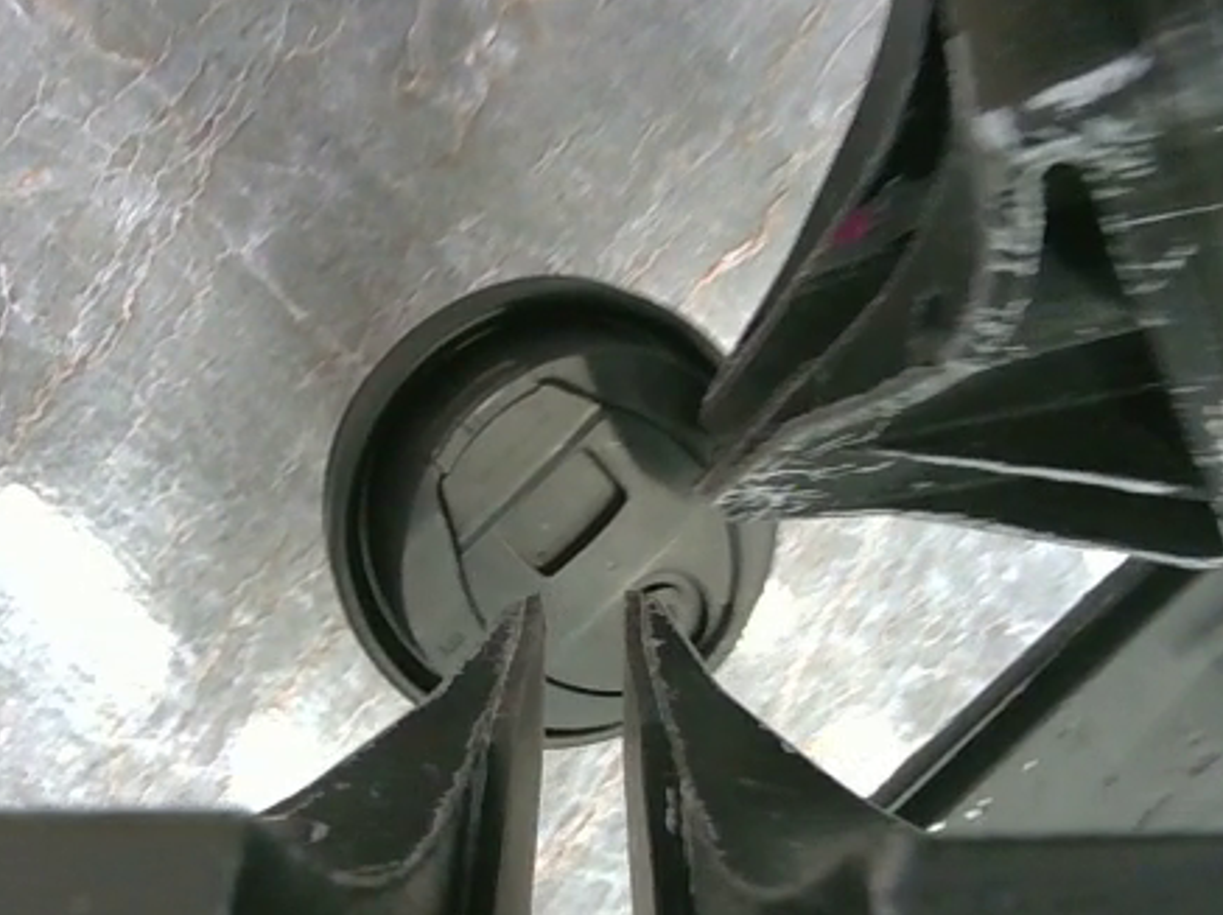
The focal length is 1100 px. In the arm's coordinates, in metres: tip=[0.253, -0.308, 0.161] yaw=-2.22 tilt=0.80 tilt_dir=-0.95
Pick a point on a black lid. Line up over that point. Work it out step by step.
Black lid: pixel (516, 457)
Going straight down, the gripper lands at: (514, 570)
Offset right in the picture ≈ 0.000 m
Offset up in the picture ≈ 0.020 m
Picture right, in the arm's axes = (cos(yaw), sin(yaw)) = (cos(-2.22), sin(-2.22)) = (-0.605, -0.797)
Picture up, in the arm's axes = (-sin(yaw), cos(yaw)) = (0.797, -0.605)
Move = offset right × picture right + offset up × picture up = 0.000 × (-0.605, -0.797) + 0.020 × (0.797, -0.605) = (0.016, -0.012) m
Goal = tip + move = (0.253, -0.308) + (0.016, -0.012) = (0.269, -0.320) m
Length of the move = √(0.016² + (-0.012)²) = 0.02000 m
Lined up before moving (within 0.02 m)? 0.02000 ≥ 0.02, so no
